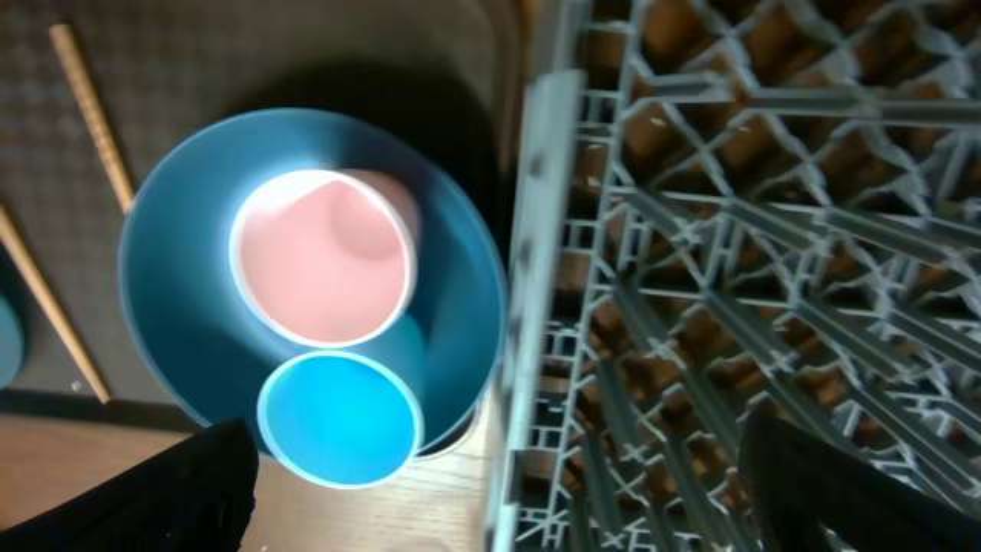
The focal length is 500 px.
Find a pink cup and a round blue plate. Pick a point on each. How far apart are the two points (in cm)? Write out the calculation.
Pink cup: at (325, 227), depth ≈ 27.4 cm
Round blue plate: at (212, 351), depth ≈ 29.5 cm
Offset in the image plane ≈ 10.4 cm
Depth offset = 29.5 − 27.4 = 2.1 cm
Distance = √(offset in the image plane² + depth offset²) = √(10.4² + 2.1²) = 10.6 cm
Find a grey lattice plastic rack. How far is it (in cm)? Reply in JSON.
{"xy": [747, 261], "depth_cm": 28.0}
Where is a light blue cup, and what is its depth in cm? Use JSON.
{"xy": [339, 411], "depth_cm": 27.3}
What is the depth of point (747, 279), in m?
0.282
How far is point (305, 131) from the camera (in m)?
0.244
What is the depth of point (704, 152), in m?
0.265
